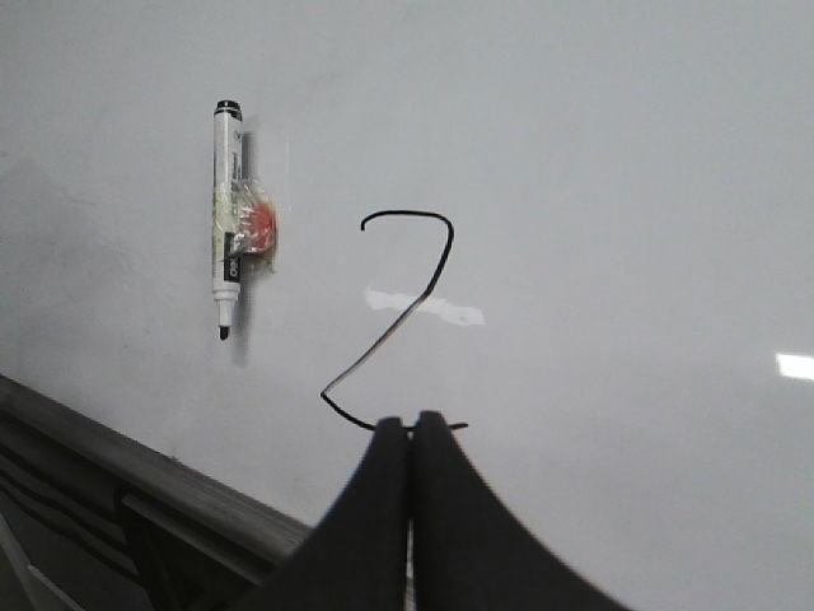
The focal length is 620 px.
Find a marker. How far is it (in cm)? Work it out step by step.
Position in the image: (227, 111)
Edges: (225, 337), (228, 101)
Span in the image = √((228 − 225)² + (337 − 101)²) = 236 px
True span ≈ 13.5 cm
Depth = focal length × true span / span in the image = 620 × 13.5 / 236 = 35.5 cm
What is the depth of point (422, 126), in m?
0.31
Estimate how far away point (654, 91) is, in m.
0.25
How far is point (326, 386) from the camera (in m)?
0.32
